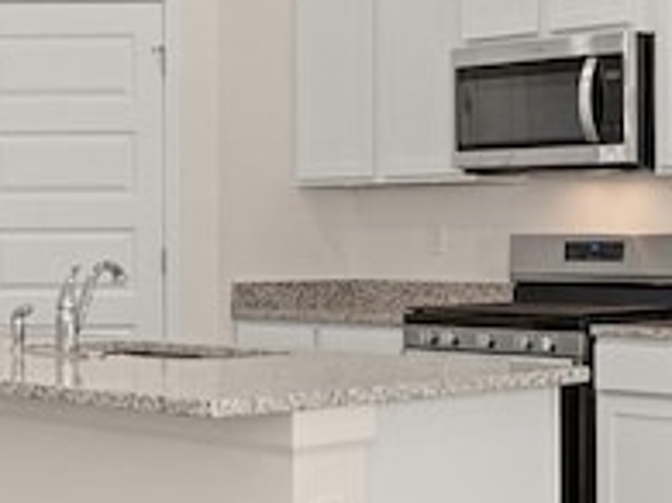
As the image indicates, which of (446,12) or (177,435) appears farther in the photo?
(446,12)

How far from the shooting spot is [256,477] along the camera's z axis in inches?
129

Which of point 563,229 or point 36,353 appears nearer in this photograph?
point 36,353

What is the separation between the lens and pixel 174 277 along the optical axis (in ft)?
21.8

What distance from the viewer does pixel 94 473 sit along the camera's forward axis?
3662mm

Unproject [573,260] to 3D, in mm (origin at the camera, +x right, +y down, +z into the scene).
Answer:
(822, 30, 6161)

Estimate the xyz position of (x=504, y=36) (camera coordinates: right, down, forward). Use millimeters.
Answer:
(562, -717, 5929)

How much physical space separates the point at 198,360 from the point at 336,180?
109 inches

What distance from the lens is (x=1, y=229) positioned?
6.70 meters

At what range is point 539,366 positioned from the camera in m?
3.65

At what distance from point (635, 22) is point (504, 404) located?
7.43 ft

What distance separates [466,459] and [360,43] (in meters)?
3.29

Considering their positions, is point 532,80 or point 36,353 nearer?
point 36,353

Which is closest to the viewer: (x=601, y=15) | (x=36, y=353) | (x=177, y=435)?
(x=177, y=435)

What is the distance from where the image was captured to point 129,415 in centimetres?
354

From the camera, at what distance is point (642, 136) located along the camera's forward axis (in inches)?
221

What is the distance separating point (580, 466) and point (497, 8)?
1569 mm

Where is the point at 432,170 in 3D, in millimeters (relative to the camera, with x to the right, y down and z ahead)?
(346, -290, 6383)

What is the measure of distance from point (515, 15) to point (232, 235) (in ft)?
4.93

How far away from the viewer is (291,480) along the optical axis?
3.21 meters

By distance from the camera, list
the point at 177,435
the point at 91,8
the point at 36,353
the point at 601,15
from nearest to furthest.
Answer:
the point at 177,435 < the point at 36,353 < the point at 601,15 < the point at 91,8

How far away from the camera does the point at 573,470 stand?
5.44 meters

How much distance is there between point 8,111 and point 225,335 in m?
1.17
